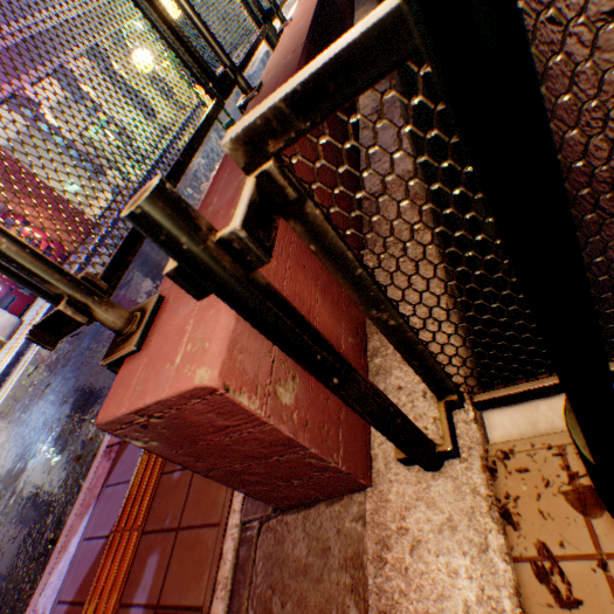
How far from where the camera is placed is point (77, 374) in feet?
17.7

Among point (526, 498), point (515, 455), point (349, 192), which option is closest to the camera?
point (349, 192)

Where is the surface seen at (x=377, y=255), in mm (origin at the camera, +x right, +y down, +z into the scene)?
(164, -120, 884)

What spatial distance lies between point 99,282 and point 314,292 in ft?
2.43

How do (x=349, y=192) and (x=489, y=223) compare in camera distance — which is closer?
(x=349, y=192)

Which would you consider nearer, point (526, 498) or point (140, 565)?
point (526, 498)

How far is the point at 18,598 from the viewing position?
2.93 m

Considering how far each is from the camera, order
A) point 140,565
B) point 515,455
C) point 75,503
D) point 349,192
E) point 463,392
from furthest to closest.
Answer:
point 75,503 → point 140,565 → point 463,392 → point 515,455 → point 349,192

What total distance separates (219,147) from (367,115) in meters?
6.90

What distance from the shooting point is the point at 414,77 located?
9.17m

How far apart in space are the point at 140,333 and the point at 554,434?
1307mm

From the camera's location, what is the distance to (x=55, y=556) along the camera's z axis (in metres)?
2.97

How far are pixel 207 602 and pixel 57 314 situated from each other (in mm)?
1453

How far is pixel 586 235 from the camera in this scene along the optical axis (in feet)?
6.30

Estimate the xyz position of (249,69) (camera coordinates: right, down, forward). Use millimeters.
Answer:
(-2359, -9721, 15655)

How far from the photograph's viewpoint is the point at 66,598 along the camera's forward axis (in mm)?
2250

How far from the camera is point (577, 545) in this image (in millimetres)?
930

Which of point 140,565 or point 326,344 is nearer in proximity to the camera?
point 326,344

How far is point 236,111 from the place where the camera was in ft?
36.4

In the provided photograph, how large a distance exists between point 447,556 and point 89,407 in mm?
4536

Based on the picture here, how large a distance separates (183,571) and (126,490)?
0.95 m

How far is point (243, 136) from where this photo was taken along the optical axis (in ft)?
2.21

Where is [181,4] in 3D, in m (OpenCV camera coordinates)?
(-0.81, -1.95, 2.47)
